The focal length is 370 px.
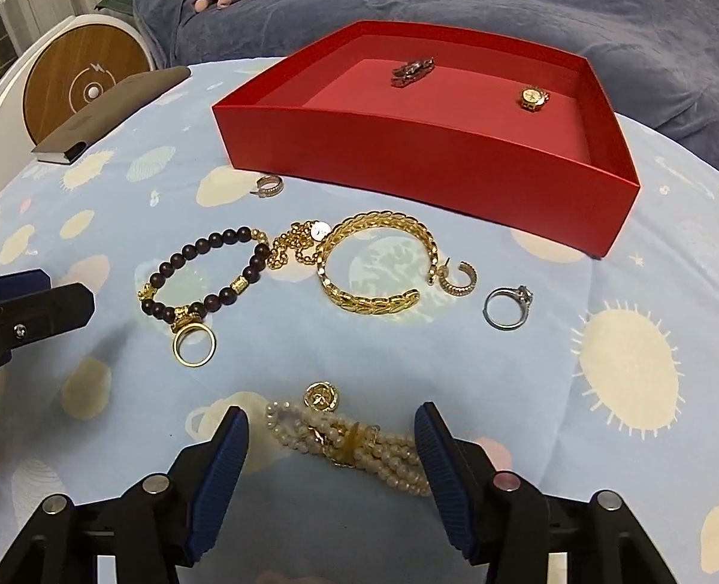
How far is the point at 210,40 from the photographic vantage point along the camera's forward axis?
81.3cm

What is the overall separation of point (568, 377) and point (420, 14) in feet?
2.610

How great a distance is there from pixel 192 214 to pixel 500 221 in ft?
0.590

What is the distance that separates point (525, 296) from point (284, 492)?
0.129 m

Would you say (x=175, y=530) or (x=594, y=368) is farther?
(x=594, y=368)

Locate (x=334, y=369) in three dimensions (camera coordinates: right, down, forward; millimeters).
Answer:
(-10, 30, 143)

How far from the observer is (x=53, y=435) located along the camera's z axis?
124 mm

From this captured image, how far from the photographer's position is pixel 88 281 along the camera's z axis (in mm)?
184

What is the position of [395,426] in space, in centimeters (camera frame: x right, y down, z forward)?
(1.4, 4.8, 12.8)

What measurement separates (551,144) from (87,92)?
112.5 cm

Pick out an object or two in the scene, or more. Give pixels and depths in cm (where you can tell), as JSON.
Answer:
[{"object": "tablecloth", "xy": [628, 465], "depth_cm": 10.6}, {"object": "pearl bracelet", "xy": [353, 444]}, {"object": "red box", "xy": [449, 141], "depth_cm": 15.9}]

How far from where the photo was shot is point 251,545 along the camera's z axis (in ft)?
0.334

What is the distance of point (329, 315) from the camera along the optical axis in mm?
158

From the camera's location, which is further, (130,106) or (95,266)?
(130,106)

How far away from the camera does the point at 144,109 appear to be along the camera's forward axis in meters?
0.349

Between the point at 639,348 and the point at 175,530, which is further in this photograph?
the point at 639,348

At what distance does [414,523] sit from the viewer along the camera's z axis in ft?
0.347

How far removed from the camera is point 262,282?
17.2 cm
